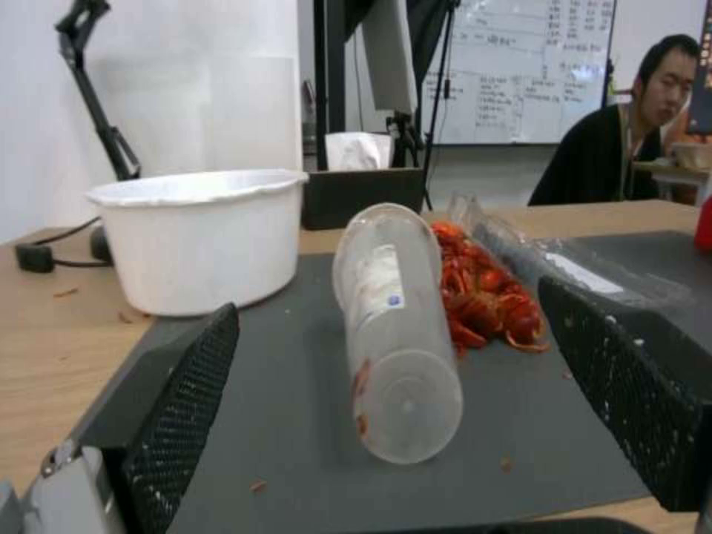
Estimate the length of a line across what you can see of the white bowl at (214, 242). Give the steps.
Actual size: about 18.5 cm
Opposite edges: (112, 252), (298, 234)
Size in the image = sqrt((298 - 112)^2 + (252 - 234)^2) = 187 px
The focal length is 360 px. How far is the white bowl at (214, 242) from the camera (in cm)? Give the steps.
Depth = focal length * actual size / size in the image = 360 * 18.5 / 187 = 35.6 cm
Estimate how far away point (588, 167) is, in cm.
168.5
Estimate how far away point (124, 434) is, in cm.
7.0
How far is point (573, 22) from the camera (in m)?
2.497
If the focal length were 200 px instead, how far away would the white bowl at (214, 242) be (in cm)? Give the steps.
Depth = focal length * actual size / size in the image = 200 * 18.5 / 187 = 19.8 cm
